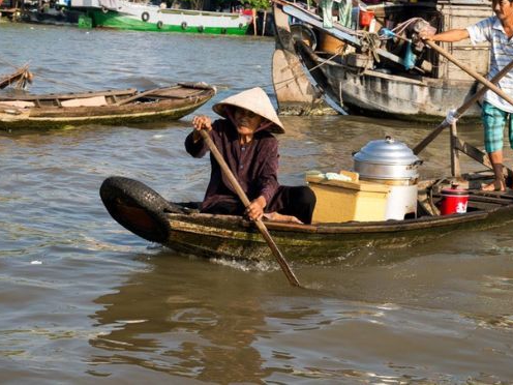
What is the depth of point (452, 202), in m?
7.668
